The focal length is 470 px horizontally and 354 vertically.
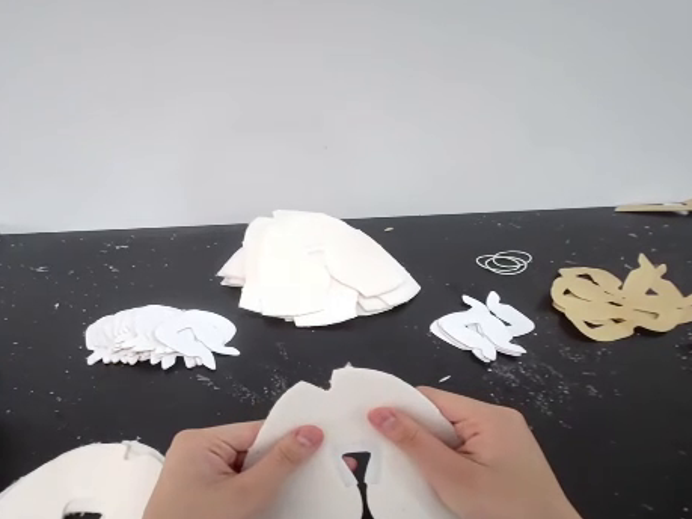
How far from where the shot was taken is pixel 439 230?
661 millimetres

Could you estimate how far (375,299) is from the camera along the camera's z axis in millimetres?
472

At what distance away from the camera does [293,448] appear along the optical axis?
8.63 inches

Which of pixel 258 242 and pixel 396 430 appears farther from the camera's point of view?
pixel 258 242

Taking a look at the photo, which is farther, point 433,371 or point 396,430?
point 433,371

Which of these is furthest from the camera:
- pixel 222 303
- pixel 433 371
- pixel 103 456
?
pixel 222 303

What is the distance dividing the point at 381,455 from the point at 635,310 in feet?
1.26

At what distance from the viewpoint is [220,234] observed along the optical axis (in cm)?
63.2

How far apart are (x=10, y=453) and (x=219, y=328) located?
0.21m

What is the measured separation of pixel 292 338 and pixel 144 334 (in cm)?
13.6

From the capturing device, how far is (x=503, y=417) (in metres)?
0.23

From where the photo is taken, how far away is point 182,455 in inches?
8.20

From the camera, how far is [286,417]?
23.1 cm

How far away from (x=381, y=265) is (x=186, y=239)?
267 millimetres

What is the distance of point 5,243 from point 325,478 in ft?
1.90

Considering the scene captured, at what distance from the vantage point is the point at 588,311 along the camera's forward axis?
0.50 m

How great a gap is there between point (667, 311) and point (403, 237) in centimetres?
29.7

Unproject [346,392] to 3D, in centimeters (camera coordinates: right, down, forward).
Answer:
(0.1, 9.4, 24.2)

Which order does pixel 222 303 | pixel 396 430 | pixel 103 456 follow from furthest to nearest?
pixel 222 303, pixel 103 456, pixel 396 430

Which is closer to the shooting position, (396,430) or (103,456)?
(396,430)

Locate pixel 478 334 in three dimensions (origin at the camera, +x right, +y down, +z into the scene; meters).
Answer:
(0.124, 0.094, 0.453)

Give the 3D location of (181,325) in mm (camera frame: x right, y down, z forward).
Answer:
(-152, 78, 413)

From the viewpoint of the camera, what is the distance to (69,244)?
573 mm
